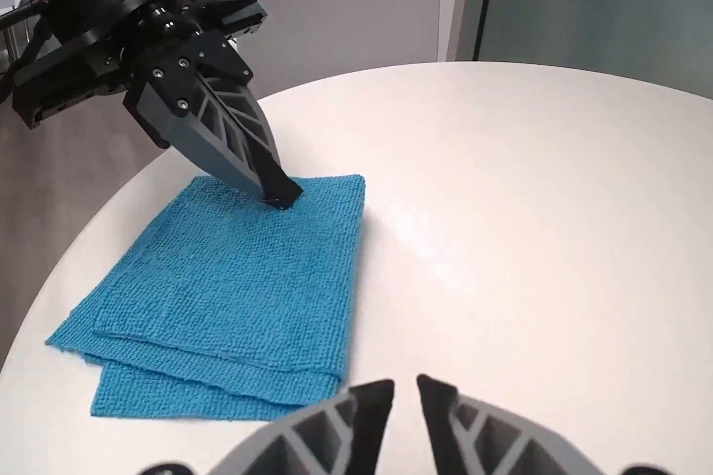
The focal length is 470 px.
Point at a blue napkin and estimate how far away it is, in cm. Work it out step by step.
Location: (220, 317)
Endpoints: (90, 293), (352, 298)
Size in pixels = √((352 − 90)² + (298 − 293)²) = 262 px
Physical size ≈ 12.6 cm
Distance from the camera = focal length × physical size ÷ size in pixels = 470 × 12.6 ÷ 262 = 22.6 cm
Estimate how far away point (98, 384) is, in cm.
17.8
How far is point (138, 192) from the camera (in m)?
0.290
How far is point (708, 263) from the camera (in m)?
0.299
